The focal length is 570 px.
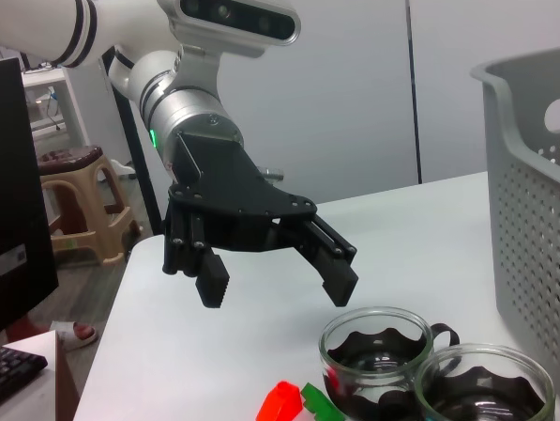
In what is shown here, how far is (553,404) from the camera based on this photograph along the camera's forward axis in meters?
0.300

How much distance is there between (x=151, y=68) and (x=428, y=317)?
0.958 feet

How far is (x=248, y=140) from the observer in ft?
2.591

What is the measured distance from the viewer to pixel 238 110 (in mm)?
772

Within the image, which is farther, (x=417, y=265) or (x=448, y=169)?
(x=448, y=169)

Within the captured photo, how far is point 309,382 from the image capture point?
1.364 feet

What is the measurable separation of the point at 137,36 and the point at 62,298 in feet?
6.563

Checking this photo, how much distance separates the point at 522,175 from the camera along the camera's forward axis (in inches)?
13.00

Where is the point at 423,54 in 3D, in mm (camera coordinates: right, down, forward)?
(188, -205, 750)

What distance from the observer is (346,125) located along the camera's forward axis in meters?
0.787

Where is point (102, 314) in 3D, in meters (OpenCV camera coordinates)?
(-0.641, 0.376, 2.075)

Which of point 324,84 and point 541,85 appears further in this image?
point 324,84

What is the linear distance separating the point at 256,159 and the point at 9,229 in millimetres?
356

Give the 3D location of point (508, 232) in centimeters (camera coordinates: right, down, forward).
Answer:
(15.3, 1.5, 38.0)

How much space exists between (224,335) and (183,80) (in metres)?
0.219

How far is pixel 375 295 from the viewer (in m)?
0.507

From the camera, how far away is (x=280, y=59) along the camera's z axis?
0.749 m

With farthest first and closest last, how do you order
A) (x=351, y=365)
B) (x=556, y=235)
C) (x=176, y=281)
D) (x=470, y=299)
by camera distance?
(x=176, y=281) → (x=470, y=299) → (x=351, y=365) → (x=556, y=235)

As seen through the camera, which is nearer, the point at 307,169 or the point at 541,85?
the point at 541,85

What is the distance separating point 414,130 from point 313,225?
0.487 m

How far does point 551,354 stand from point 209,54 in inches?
11.51

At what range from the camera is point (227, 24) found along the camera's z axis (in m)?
0.351

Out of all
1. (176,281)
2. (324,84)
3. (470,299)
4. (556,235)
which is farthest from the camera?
(324,84)
